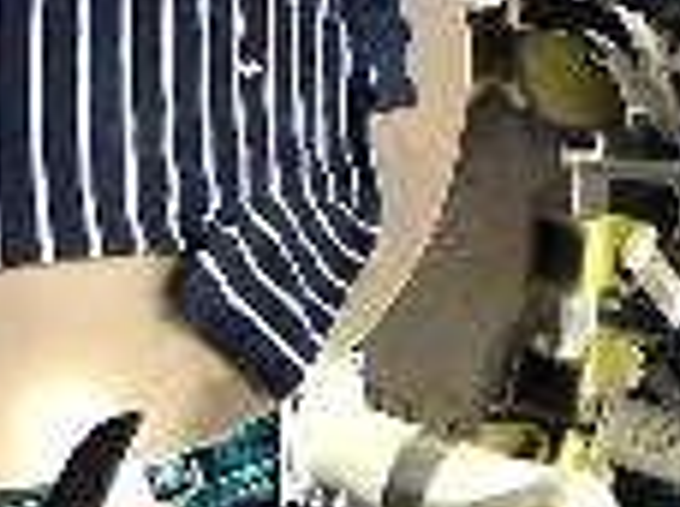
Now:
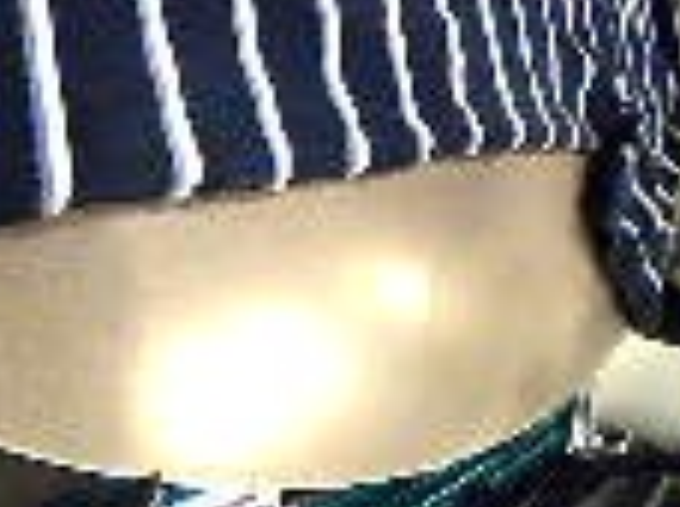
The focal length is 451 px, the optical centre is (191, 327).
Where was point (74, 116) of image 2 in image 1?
out of view
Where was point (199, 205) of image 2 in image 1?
out of view
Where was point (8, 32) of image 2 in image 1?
out of view
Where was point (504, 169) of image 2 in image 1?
[51, 274]
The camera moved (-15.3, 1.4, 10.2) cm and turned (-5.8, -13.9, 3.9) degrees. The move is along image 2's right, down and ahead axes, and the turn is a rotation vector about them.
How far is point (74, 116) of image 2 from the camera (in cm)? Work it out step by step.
Match in image 1: out of view, so can't triangulate
Estimated depth: about 9.4 cm
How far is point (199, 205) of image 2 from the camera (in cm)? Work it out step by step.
Match in image 1: out of view, so can't triangulate
Estimated depth: about 12.2 cm
